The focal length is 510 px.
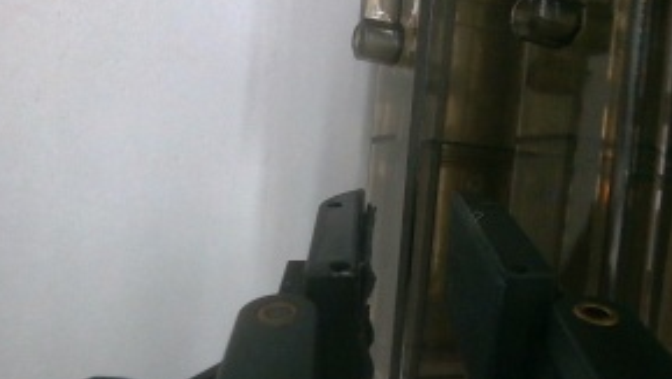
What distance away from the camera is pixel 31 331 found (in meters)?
0.155

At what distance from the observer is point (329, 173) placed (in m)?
0.177

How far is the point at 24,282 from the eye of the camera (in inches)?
6.07

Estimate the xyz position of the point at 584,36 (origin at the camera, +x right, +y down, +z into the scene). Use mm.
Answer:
(51, -31, 102)

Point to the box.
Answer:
(584, 163)

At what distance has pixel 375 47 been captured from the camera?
0.366 feet

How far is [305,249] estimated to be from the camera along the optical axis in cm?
17.6

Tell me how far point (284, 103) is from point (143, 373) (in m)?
0.100

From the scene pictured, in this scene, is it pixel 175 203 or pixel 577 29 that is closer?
pixel 577 29

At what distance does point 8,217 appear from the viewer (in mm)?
153

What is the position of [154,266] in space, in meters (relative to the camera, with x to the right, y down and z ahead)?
(-0.058, 0.025, 0.163)

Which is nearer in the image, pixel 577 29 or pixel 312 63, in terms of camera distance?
pixel 577 29

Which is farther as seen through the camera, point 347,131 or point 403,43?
point 347,131

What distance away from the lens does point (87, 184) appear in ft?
0.517

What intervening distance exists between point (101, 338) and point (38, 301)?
0.021 metres

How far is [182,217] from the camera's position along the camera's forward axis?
0.165 meters

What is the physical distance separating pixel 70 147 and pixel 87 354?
6.5cm

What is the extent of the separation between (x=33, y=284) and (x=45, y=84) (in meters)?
0.060
